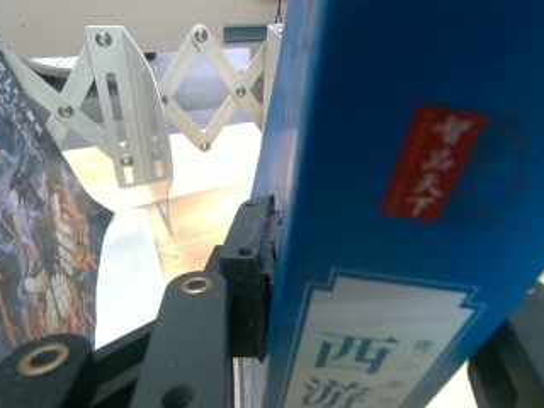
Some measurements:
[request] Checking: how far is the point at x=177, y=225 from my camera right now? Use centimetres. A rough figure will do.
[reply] 33
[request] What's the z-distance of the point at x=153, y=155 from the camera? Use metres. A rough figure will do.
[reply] 0.30
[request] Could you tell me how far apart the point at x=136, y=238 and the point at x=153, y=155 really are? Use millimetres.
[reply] 71
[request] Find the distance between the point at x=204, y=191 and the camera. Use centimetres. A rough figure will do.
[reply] 37
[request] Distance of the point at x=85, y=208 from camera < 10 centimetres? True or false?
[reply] False
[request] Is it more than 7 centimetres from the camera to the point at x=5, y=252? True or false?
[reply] True
